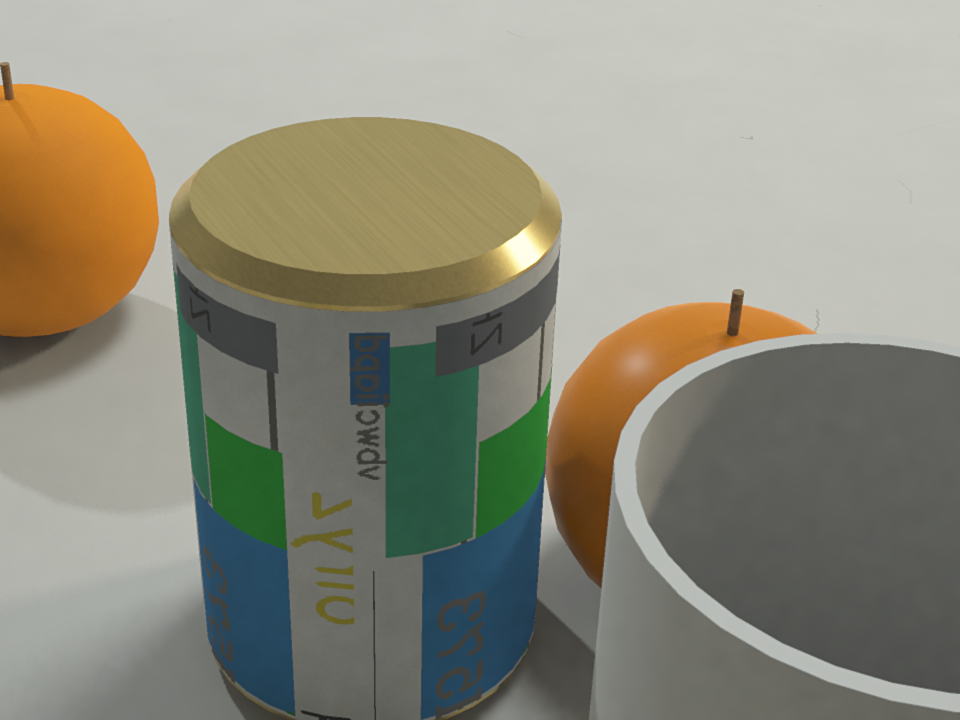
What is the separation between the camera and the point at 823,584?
0.275 m

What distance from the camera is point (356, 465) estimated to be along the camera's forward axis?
273 mm

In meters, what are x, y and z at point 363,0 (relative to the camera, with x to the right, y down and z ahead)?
(-0.053, -0.165, 0.692)

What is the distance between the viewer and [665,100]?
1.983 feet

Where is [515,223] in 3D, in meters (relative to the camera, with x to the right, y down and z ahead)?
(0.006, -0.025, 0.274)

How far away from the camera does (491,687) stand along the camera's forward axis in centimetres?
31.9

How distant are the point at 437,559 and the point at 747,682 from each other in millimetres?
109

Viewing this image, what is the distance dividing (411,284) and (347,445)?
0.034m

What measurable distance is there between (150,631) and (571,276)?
7.74 inches

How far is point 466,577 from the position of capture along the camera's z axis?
11.66 inches

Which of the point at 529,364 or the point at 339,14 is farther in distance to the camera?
the point at 339,14

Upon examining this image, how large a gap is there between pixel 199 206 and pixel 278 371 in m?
0.036

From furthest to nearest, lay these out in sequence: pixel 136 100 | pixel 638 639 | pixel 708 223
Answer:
pixel 136 100 → pixel 708 223 → pixel 638 639

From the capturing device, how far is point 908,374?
249 millimetres

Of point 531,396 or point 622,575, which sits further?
point 531,396

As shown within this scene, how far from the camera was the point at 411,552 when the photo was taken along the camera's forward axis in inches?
11.27

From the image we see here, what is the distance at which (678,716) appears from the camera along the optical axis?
0.202 meters

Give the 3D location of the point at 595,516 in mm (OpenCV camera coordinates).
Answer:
(24, 33, 317)

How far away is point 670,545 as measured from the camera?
254 millimetres

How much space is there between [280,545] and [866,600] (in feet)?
0.359

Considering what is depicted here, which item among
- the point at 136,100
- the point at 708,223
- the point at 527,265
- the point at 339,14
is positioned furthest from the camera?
the point at 339,14

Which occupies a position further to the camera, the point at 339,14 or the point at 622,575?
the point at 339,14

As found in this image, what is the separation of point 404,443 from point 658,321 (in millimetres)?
82
